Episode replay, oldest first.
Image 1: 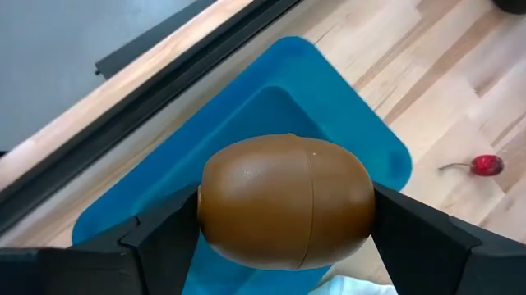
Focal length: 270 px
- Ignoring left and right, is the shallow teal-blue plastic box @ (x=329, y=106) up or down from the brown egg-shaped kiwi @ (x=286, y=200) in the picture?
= up
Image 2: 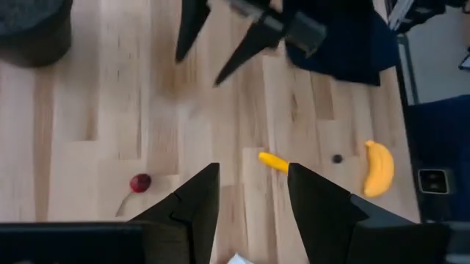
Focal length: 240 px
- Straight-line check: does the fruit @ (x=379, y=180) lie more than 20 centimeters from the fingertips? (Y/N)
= Y
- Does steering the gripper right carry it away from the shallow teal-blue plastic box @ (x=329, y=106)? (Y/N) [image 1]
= N
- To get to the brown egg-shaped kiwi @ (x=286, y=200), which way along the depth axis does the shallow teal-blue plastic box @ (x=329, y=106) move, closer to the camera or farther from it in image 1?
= closer
